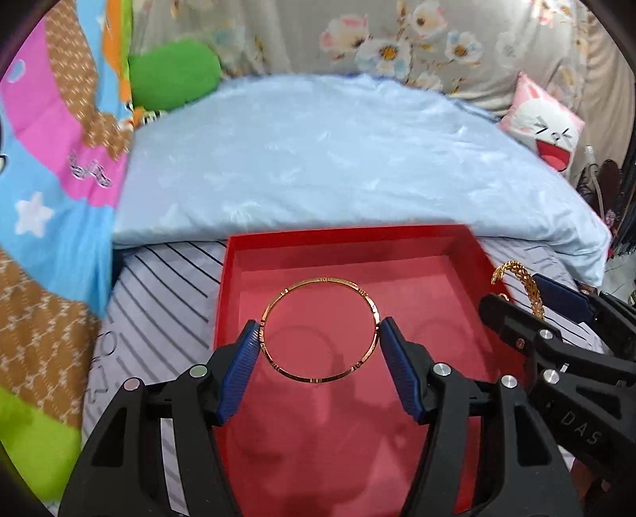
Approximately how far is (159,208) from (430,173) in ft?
1.193

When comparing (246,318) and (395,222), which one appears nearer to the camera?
(246,318)

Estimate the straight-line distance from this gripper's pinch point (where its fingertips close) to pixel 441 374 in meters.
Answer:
0.075

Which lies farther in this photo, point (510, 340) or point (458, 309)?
point (458, 309)

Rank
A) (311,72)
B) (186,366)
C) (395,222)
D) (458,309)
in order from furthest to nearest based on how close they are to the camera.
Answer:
(311,72)
(395,222)
(458,309)
(186,366)

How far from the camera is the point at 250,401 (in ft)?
0.509

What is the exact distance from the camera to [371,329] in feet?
0.656

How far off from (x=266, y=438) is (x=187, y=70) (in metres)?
0.898

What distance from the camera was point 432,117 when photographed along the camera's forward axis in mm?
556

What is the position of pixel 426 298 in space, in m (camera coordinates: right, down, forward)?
(0.106, 0.039, 0.220)

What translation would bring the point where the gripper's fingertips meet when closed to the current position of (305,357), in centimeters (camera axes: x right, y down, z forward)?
(-0.9, 4.3, 5.1)

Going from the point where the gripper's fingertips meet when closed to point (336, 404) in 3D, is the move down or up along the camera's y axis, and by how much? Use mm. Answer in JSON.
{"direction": "down", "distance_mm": 73}

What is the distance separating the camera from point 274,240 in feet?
0.699

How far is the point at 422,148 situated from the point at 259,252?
342 millimetres

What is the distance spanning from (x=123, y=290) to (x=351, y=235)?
0.834 ft

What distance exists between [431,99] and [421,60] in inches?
7.60

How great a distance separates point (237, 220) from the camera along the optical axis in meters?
0.232

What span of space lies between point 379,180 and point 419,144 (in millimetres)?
185

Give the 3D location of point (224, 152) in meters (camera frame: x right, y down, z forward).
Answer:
(-0.141, -0.160, 0.324)

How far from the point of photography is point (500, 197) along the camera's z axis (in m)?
0.305

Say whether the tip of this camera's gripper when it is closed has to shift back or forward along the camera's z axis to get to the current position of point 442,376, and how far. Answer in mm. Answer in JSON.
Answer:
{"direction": "back", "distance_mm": 64}

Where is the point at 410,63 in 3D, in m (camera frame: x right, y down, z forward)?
(0.359, -0.763, 0.677)

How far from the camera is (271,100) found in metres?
0.529

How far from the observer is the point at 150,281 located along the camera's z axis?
0.219 meters

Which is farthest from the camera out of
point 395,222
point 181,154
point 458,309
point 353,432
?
point 181,154

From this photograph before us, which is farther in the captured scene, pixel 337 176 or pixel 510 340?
pixel 337 176

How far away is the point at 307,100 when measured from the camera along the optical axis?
0.540 meters
